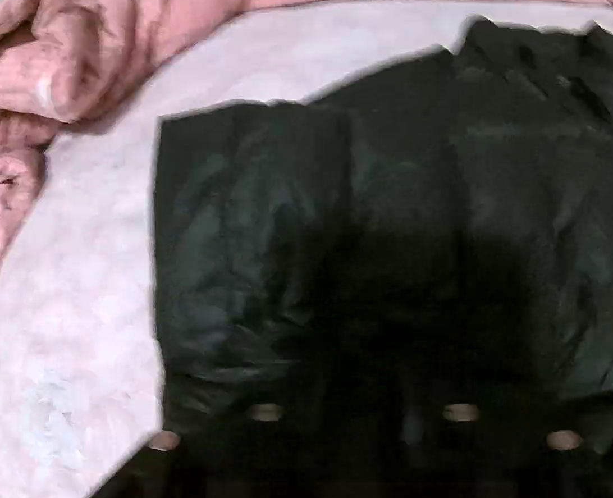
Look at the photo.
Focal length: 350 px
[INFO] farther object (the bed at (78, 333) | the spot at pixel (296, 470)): The bed at (78, 333)
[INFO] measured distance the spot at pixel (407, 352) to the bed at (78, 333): 0.206 m
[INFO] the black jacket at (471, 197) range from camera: 0.130 m
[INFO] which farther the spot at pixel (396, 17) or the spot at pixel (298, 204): The spot at pixel (396, 17)
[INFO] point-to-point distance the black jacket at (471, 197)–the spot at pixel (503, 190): 0.015 m
